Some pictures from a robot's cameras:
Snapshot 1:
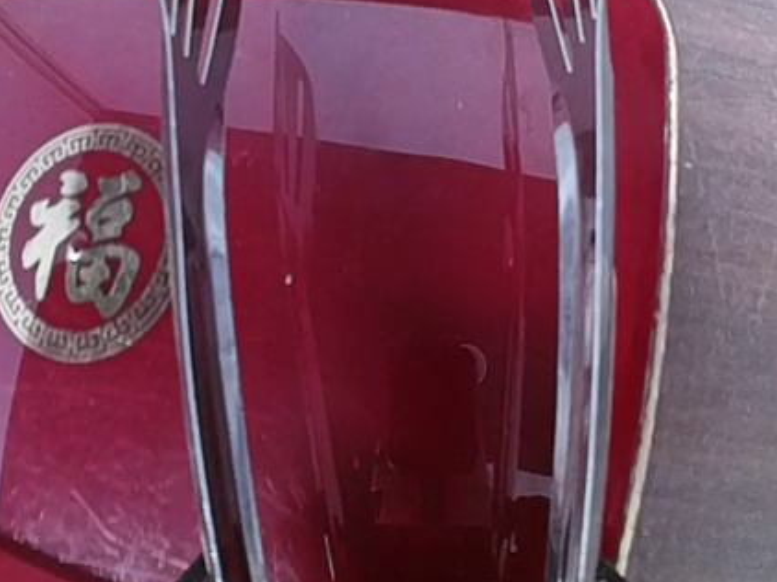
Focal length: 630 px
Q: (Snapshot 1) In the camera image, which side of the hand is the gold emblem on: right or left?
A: left
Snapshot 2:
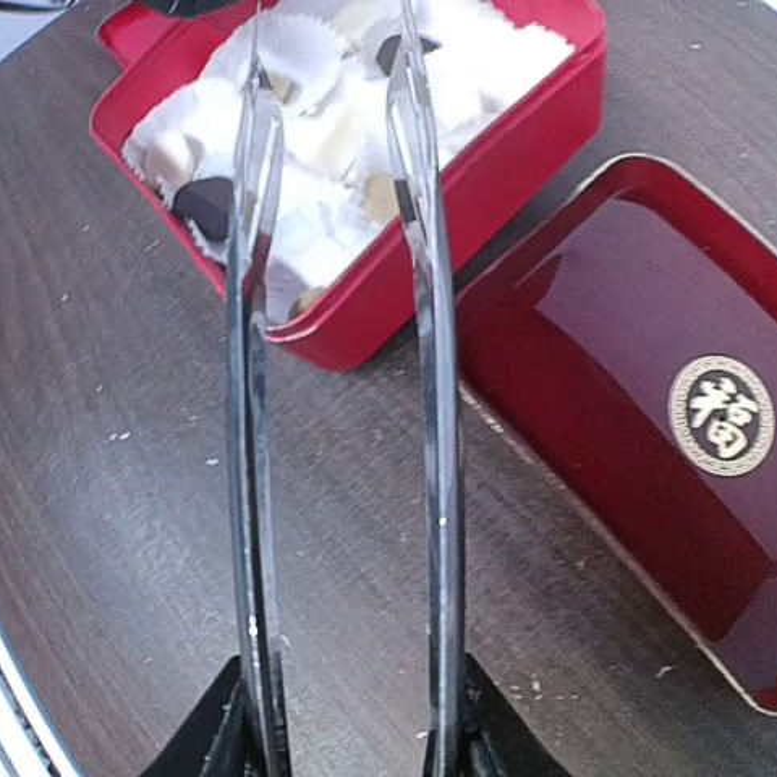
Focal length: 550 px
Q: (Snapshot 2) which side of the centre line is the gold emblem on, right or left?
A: right
